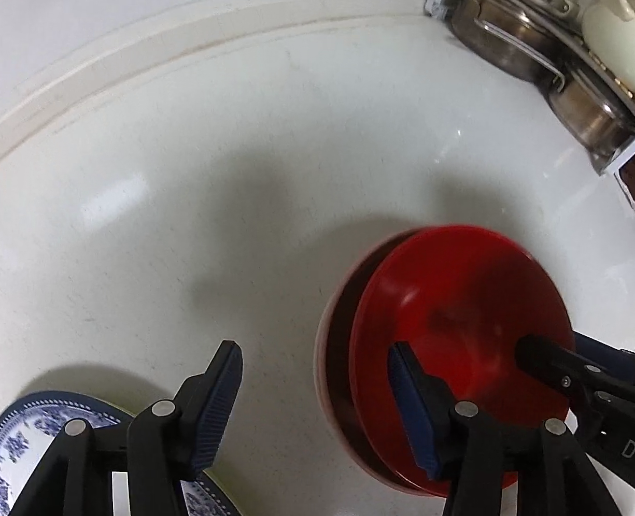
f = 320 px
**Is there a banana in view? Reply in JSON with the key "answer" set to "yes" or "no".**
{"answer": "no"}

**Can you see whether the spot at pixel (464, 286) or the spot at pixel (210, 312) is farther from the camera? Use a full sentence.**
Of the spot at pixel (464, 286) and the spot at pixel (210, 312), the one farther from the camera is the spot at pixel (210, 312).

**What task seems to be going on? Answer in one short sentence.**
The robot seems to be handling or stacking dishes.

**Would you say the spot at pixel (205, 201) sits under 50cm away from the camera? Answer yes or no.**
Yes

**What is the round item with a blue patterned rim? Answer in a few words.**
A plate

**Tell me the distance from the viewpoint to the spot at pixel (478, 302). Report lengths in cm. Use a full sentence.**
The camera's distance to the spot at pixel (478, 302) comes out to 15.6cm.

